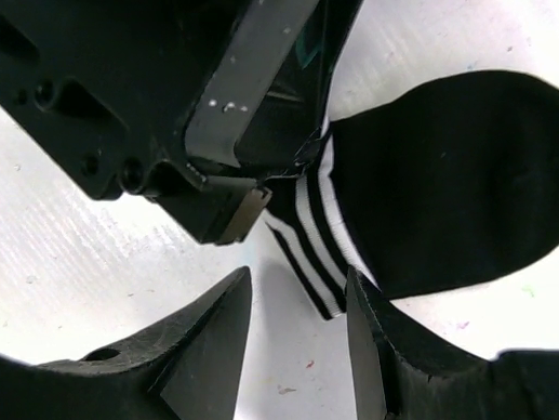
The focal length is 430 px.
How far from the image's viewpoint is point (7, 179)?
168 mm

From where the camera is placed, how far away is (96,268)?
170 mm

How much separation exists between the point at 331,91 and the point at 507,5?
0.077 meters

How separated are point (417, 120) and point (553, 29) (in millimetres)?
65

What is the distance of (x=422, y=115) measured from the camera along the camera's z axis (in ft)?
0.529

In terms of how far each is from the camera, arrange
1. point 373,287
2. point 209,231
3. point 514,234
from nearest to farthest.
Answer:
point 209,231 → point 373,287 → point 514,234

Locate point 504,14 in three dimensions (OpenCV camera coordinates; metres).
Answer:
(0.087, -0.076, 0.161)

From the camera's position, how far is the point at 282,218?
15.8cm

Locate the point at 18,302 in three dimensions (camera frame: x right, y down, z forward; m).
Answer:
(-0.101, 0.036, 0.171)

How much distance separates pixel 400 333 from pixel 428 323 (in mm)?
92

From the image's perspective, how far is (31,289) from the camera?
6.72 inches

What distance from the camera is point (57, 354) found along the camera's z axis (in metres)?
0.172

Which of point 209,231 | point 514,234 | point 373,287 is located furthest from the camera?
point 514,234

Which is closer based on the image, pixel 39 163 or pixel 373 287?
pixel 373 287

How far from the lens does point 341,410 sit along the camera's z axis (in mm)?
171

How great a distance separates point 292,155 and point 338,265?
0.146 ft

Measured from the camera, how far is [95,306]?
171 mm

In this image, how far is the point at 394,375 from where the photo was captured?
2.54 inches

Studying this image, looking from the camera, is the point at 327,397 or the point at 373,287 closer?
the point at 373,287

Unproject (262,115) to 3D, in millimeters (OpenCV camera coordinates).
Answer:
(-4, -24, 108)

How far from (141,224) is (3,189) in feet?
0.173

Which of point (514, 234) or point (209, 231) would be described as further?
point (514, 234)

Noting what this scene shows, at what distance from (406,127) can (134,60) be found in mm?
126
